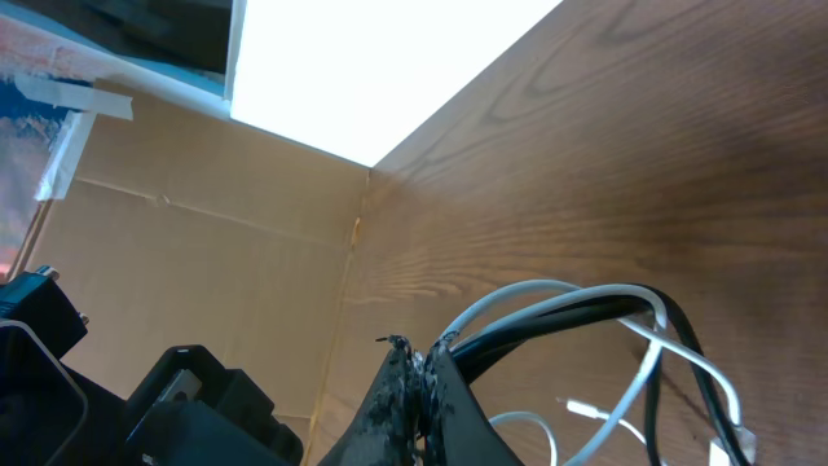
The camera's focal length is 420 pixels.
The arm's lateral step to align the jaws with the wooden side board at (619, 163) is 0.18 metres right.
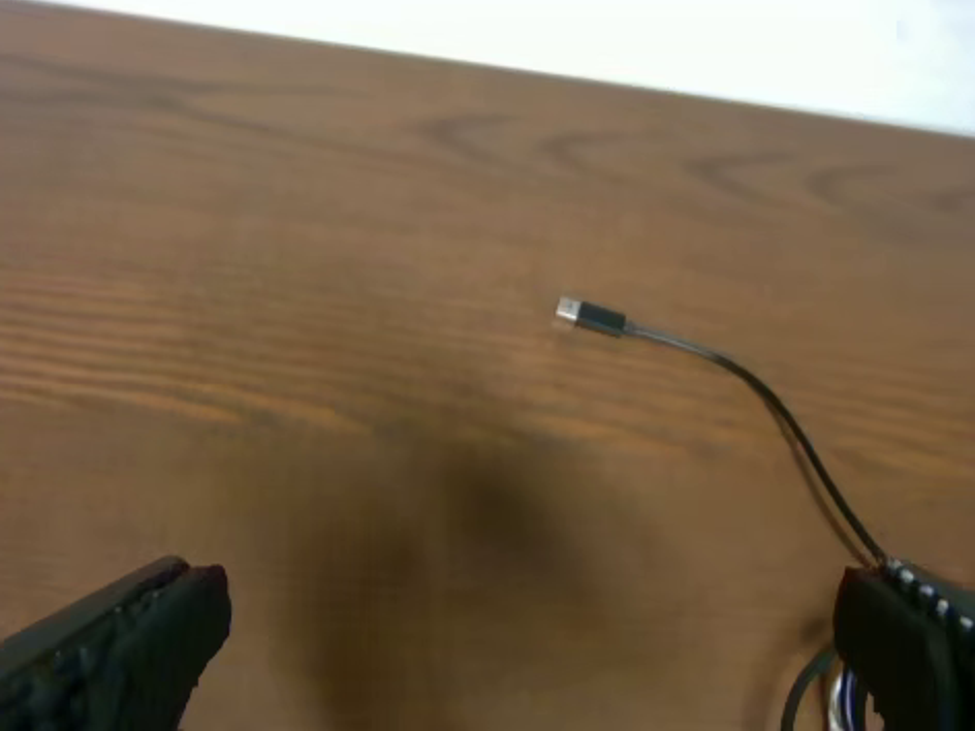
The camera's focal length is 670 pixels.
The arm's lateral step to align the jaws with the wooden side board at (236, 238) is 0.17 metres left.
